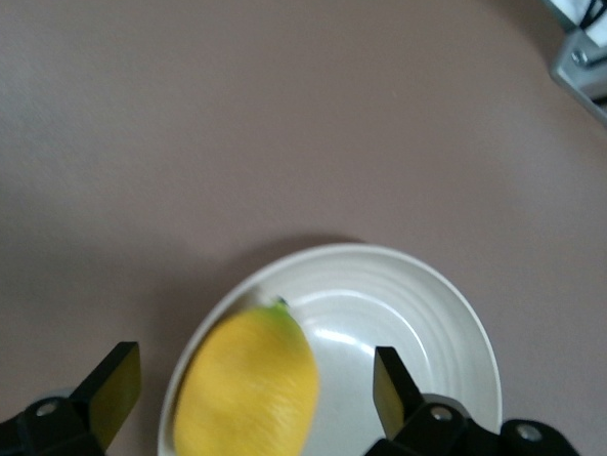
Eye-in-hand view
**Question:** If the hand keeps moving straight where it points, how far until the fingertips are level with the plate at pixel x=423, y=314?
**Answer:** About 3.0 inches

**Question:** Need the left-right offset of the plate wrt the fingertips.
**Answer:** 3.8 inches to the right

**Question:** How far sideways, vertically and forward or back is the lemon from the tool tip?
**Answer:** 0.1 inches to the left, 0.2 inches down, 0.2 inches back

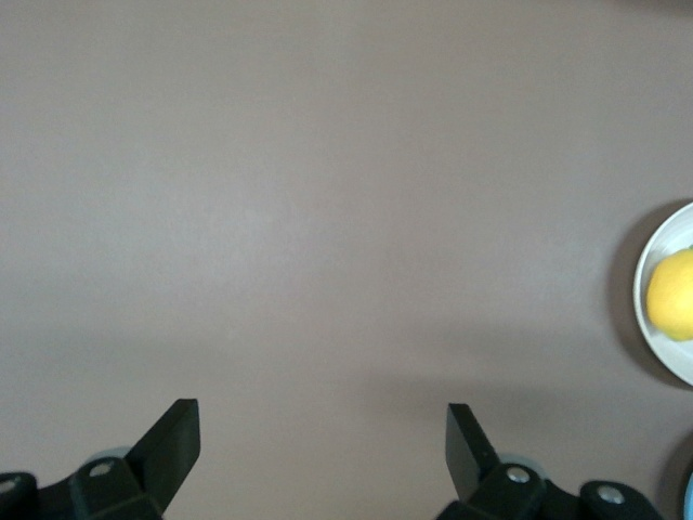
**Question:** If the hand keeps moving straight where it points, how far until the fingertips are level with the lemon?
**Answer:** About 8.2 inches

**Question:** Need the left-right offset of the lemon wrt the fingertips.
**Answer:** 11.7 inches to the right

